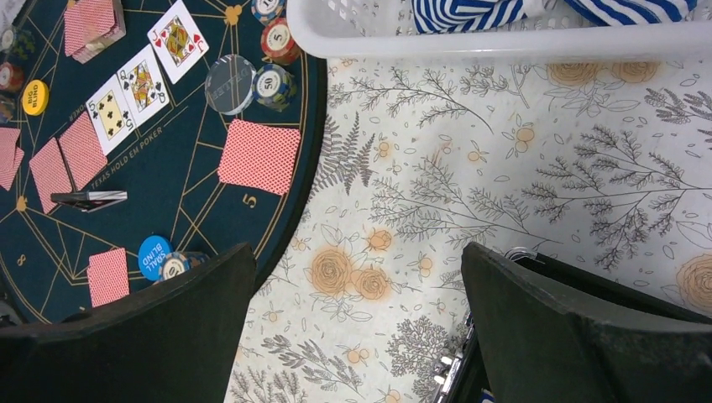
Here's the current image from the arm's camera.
Q: how far the red-backed card located at column 260, row 146 from gripper fingers
I need it in meters. Reply in plain English.
A: 0.253 meters from the fingertips.
Q: How far must I push the gripper forward so the fingertips line up with the slanted card located at column 179, row 44? I need it in meters. Reply in plain English.
A: Something like 0.334 meters.
Q: Should the TCP slide left or right to align with the slanted card located at column 179, row 44? Reply in plain English.
A: Should be left.
